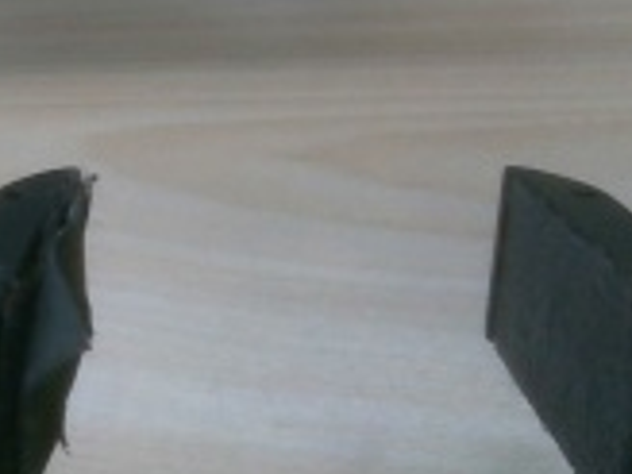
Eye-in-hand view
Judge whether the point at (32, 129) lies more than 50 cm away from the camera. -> nope
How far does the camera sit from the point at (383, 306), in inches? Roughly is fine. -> around 6 in
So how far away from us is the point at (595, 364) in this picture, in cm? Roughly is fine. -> around 8 cm
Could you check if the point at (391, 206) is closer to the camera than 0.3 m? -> yep
